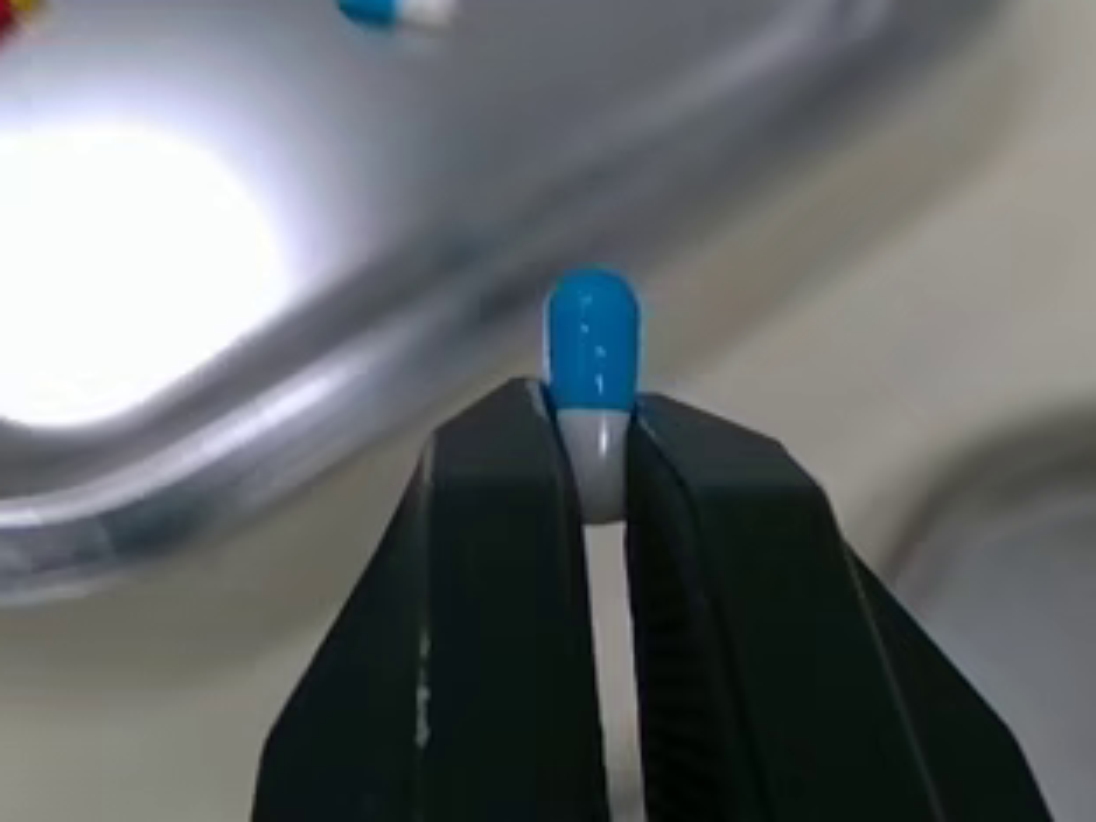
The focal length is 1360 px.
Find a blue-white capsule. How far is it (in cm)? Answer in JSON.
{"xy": [593, 302], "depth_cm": 10.4}
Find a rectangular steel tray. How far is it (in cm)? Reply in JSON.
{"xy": [8, 320], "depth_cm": 19.5}
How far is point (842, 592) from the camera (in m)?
0.073
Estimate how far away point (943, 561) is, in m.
0.173
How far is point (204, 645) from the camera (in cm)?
17.6
